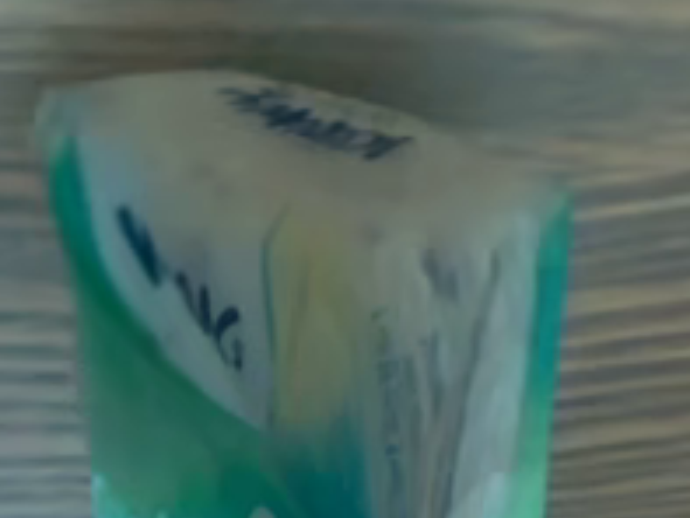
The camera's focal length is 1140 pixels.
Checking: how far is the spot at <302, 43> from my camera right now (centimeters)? It's roughly 15.4 cm from the lens.
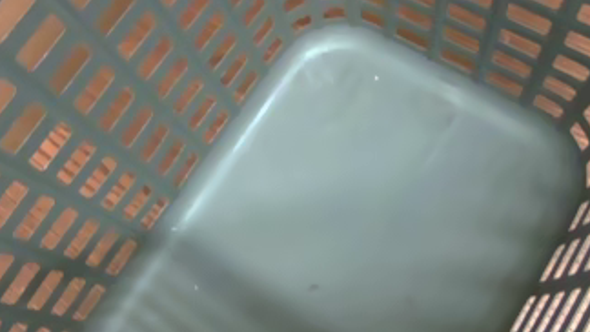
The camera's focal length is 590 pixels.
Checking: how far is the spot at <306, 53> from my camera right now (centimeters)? It's roughly 38.0 cm from the lens.
